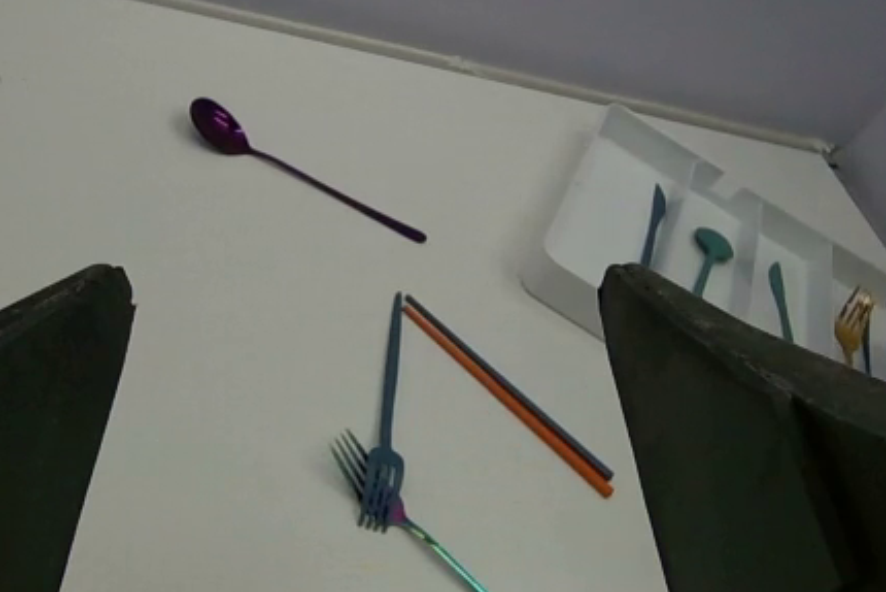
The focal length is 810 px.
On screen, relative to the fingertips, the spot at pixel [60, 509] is lower.
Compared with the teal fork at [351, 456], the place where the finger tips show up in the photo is higher.
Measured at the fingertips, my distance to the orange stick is 0.426 m.
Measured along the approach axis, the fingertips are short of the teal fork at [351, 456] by 0.097 m.
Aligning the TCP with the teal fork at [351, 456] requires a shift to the left.
